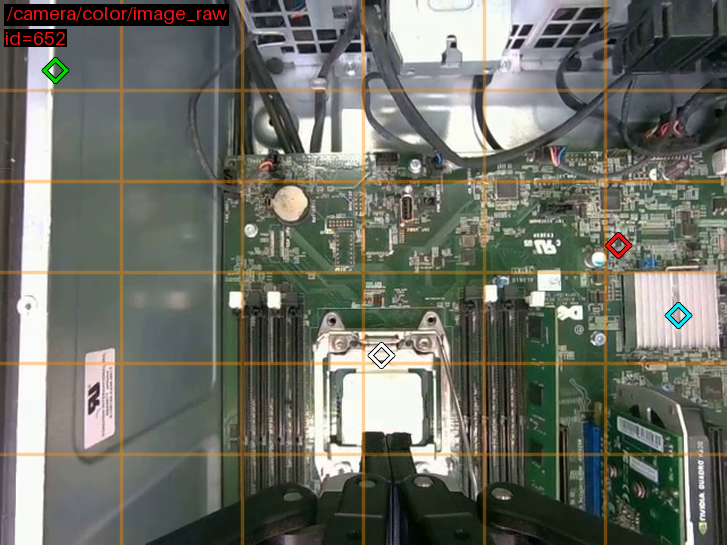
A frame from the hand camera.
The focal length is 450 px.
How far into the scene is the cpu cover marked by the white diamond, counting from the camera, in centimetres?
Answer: 24.6
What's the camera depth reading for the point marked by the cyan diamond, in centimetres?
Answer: 23.9
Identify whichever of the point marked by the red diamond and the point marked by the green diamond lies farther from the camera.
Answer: point marked by the red diamond
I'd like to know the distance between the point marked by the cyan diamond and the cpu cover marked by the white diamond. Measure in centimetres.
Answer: 16.1
